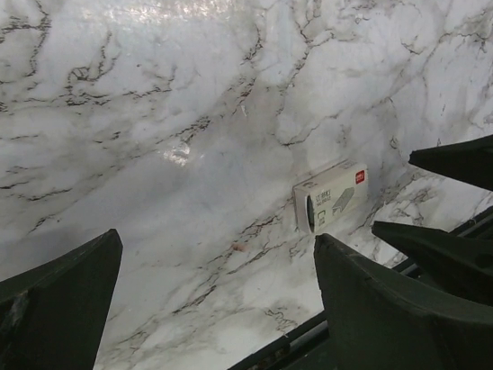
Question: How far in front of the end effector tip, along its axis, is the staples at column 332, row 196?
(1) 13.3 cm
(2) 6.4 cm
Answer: 2

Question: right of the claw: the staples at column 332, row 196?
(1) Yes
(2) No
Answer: 1

